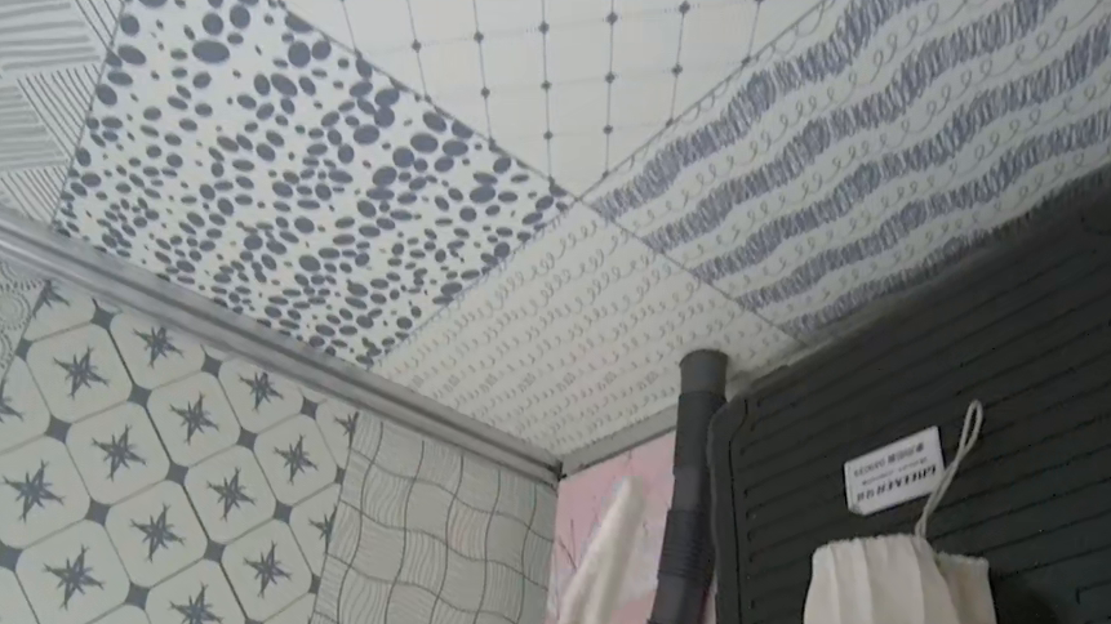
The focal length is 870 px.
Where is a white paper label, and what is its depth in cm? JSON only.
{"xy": [893, 473], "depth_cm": 57.6}
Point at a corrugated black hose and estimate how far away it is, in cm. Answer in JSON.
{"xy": [687, 560], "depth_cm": 77.4}
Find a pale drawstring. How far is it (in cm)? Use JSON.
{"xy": [970, 426], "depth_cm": 53.9}
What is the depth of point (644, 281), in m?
0.761
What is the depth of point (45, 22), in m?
0.605
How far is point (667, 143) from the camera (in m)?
0.619
